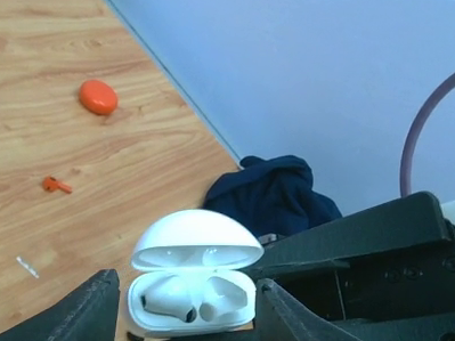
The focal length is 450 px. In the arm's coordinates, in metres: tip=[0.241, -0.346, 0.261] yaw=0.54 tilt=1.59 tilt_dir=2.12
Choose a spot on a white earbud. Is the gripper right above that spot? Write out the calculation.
White earbud: pixel (168, 298)
Going straight down, the gripper lands at: (183, 286)
Offset right in the image ≈ -0.003 m
Offset up in the image ≈ -0.004 m
Image right, in the arm's axes = (cos(yaw), sin(yaw)) = (cos(0.54), sin(0.54)) = (0.858, 0.514)
Image up, in the arm's axes = (-sin(yaw), cos(yaw)) = (-0.514, 0.858)
Move = offset right · image right + offset up · image up = -0.003 · (0.858, 0.514) + (-0.004) · (-0.514, 0.858) = (-0.001, -0.005) m
Target = tip + move = (0.241, -0.346) + (-0.001, -0.005) = (0.240, -0.351) m
Length of the move = √((-0.001)² + (-0.005)²) = 0.005 m
Lined up (within 0.02 m)? 0.005 < 0.02, so yes
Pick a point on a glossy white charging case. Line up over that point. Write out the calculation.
Glossy white charging case: pixel (197, 246)
Going straight down, the gripper lands at: (183, 286)
Offset right in the image ≈ -0.003 m
Offset up in the image ≈ 0.007 m
Image right, in the arm's axes = (cos(yaw), sin(yaw)) = (cos(0.54), sin(0.54)) = (0.858, 0.514)
Image up, in the arm's axes = (-sin(yaw), cos(yaw)) = (-0.514, 0.858)
Move = offset right · image right + offset up · image up = -0.003 · (0.858, 0.514) + 0.007 · (-0.514, 0.858) = (-0.006, 0.004) m
Target = tip + move = (0.241, -0.346) + (-0.006, 0.004) = (0.235, -0.342) m
Length of the move = √((-0.006)² + 0.004²) = 0.007 m
Lined up already (within 0.02 m)? 0.007 < 0.02, so yes
